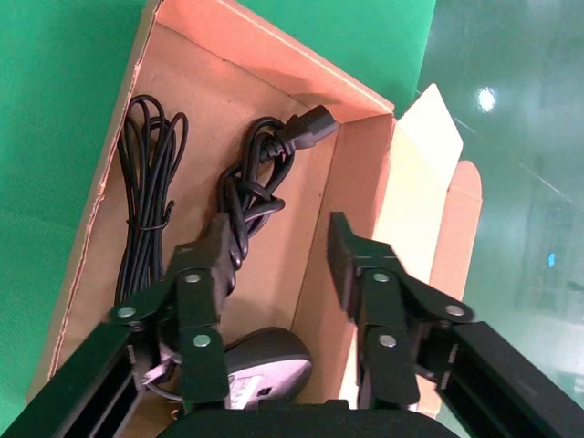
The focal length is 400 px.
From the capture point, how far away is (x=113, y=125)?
0.208 meters

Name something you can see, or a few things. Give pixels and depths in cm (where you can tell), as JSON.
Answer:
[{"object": "coiled power cord", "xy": [256, 187]}, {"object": "mouse", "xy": [268, 364], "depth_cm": 24.8}]

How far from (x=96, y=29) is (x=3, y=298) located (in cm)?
15.6

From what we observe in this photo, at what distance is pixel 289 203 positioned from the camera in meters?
0.309

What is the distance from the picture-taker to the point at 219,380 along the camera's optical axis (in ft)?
0.265

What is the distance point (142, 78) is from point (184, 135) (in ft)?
0.134

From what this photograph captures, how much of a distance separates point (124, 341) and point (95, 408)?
16mm

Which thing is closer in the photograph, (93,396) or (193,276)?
(93,396)

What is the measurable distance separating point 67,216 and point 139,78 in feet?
0.299

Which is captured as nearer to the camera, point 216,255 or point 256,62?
point 216,255

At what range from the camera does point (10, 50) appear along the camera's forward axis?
0.191 m

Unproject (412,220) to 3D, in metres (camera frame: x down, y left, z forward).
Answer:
(0.001, -0.113, 0.386)

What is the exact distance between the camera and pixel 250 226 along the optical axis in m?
0.272

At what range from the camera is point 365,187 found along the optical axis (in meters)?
0.307

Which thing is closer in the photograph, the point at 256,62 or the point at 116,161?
the point at 116,161

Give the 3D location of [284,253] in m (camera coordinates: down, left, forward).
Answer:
(0.026, 0.007, 0.308)

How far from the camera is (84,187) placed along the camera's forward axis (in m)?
0.216

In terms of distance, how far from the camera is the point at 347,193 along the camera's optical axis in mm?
316
